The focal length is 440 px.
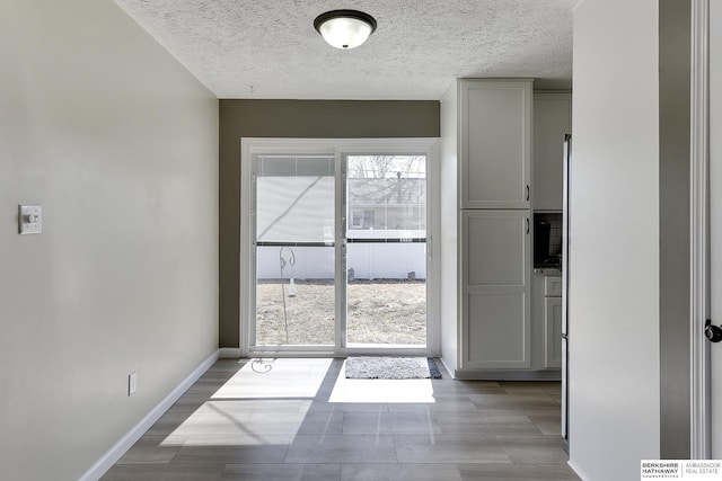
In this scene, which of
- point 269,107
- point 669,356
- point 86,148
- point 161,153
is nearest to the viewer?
point 669,356

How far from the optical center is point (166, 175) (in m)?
3.08

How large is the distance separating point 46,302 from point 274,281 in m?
2.60

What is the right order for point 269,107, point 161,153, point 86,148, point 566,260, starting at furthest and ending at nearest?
point 269,107 > point 161,153 > point 566,260 > point 86,148

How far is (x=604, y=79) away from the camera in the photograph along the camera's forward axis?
80.1 inches

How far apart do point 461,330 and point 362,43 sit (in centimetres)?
235

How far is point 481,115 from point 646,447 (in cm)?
269

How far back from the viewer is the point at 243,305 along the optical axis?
4336 mm

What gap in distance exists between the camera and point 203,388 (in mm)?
3506

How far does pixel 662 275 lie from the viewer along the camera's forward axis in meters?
1.66

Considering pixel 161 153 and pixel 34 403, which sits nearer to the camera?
pixel 34 403

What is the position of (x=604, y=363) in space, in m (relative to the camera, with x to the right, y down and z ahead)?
(1.12, 0.57, 2.04)

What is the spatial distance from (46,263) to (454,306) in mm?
2914

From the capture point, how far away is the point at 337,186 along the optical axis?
4379mm

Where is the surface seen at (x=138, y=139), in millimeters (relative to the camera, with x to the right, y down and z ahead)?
(-1352, -616, 2670)

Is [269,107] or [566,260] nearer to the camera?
[566,260]

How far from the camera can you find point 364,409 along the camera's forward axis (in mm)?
3094

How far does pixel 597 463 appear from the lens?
2.08 metres

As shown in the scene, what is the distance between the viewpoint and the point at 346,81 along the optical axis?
12.3 feet

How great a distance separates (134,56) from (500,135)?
8.98 feet

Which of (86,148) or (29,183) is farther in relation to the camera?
(86,148)

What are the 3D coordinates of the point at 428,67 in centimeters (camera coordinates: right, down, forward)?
(52, -135, 342)

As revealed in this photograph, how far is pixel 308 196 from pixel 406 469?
2.78m
